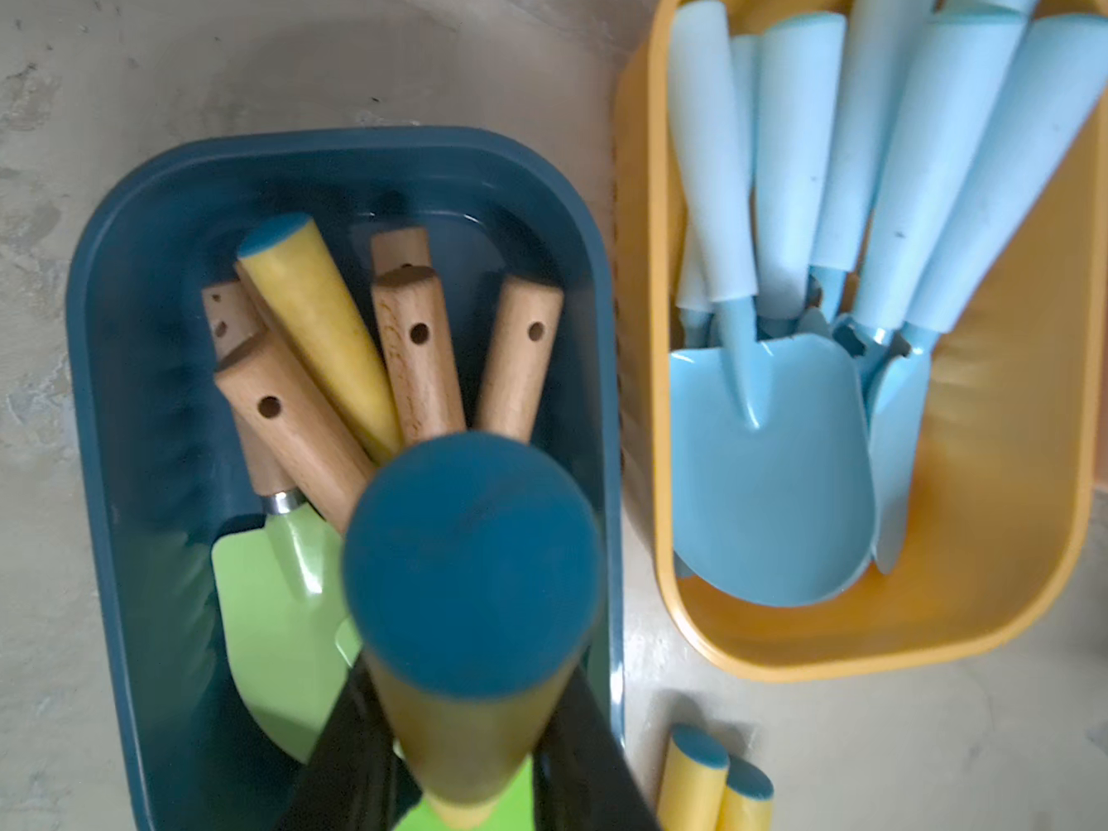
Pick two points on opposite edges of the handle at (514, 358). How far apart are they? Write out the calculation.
Physical span ≈ 2.1 cm
Opposite edges: (488, 352), (548, 366)
Span in the image = √((548 − 488)² + (366 − 352)²) = 62 px
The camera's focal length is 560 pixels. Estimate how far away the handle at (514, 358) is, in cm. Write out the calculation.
Depth = focal length × physical span ÷ span in the image = 560 × 2.1 ÷ 62 = 19.0 cm
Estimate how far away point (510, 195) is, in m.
0.192
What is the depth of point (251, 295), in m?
0.195
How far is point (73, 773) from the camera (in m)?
0.242
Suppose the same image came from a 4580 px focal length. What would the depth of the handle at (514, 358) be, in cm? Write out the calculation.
Depth = focal length × physical span ÷ span in the image = 4580 × 2.1 ÷ 62 = 155.1 cm
